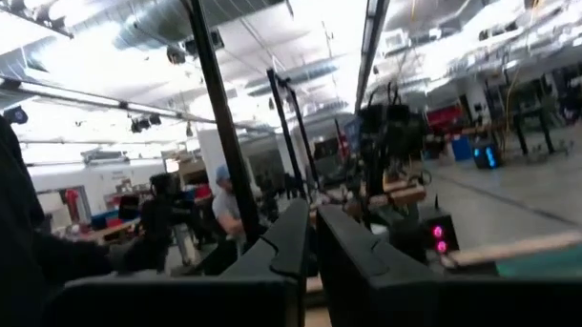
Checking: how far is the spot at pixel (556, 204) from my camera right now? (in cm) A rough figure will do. 329 cm
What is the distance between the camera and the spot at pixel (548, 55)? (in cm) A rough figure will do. 516 cm
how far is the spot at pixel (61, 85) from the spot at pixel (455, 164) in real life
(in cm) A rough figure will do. 661 cm
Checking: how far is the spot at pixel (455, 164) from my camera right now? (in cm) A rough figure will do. 626 cm
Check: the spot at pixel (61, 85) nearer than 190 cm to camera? No
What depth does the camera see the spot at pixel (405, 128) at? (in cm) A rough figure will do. 66 cm
